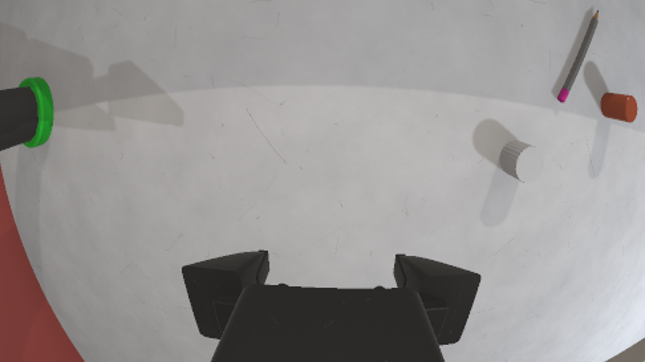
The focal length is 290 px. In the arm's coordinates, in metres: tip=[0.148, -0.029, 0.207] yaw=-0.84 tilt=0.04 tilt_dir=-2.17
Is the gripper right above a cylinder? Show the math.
Cylinder: pixel (619, 106)
Where the gripper would land: (332, 191)
Error right in the picture ≈ 0.304 m
Error up in the picture ≈ 0.112 m
Picture right, in the arm's axes = (cos(yaw), sin(yaw)) = (cos(-0.84), sin(-0.84)) = (0.667, -0.745)
Picture up, in the arm's axes = (-sin(yaw), cos(yaw)) = (0.745, 0.667)
Move = error right × picture right + error up × picture up = 0.304 × (0.667, -0.745) + 0.112 × (0.745, 0.667) = (0.286, -0.152) m
New position = tip + move = (0.148, -0.029) + (0.286, -0.152) = (0.434, -0.181) m
Distance to move = √(0.286² + (-0.152)²) = 0.324 m
Lined up (within 0.02 m)? 0.324 ≥ 0.02, so no
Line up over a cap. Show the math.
Cap: pixel (522, 161)
Where the gripper would land: (332, 191)
Error right in the picture ≈ 0.165 m
Error up in the picture ≈ 0.042 m
Picture right, in the arm's axes = (cos(yaw), sin(yaw)) = (cos(-0.84), sin(-0.84)) = (0.667, -0.745)
Picture up, in the arm's axes = (-sin(yaw), cos(yaw)) = (0.745, 0.667)
Move = error right × picture right + error up × picture up = 0.165 × (0.667, -0.745) + 0.042 × (0.745, 0.667) = (0.141, -0.095) m
New position = tip + move = (0.148, -0.029) + (0.141, -0.095) = (0.289, -0.124) m
Distance to move = √(0.141² + (-0.095)²) = 0.170 m
Lined up to begin with (within 0.02 m)? 0.170 ≥ 0.02, so no
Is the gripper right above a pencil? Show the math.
Pencil: pixel (579, 60)
Where the gripper would land: (332, 191)
Error right in the picture ≈ 0.250 m
Error up in the picture ≈ 0.150 m
Picture right, in the arm's axes = (cos(yaw), sin(yaw)) = (cos(-0.84), sin(-0.84)) = (0.667, -0.745)
Picture up, in the arm's axes = (-sin(yaw), cos(yaw)) = (0.745, 0.667)
Move = error right × picture right + error up × picture up = 0.250 × (0.667, -0.745) + 0.150 × (0.745, 0.667) = (0.279, -0.086) m
New position = tip + move = (0.148, -0.029) + (0.279, -0.086) = (0.427, -0.115) m
Distance to move = √(0.279² + (-0.086)²) = 0.292 m
Lined up (within 0.02 m)? 0.292 ≥ 0.02, so no
